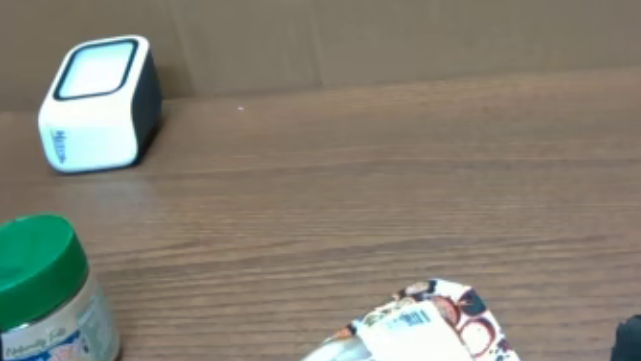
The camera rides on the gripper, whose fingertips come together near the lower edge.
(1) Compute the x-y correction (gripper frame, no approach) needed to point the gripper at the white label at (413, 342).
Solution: right 0.043 m, down 0.141 m
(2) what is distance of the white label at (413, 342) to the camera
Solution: around 0.284 m
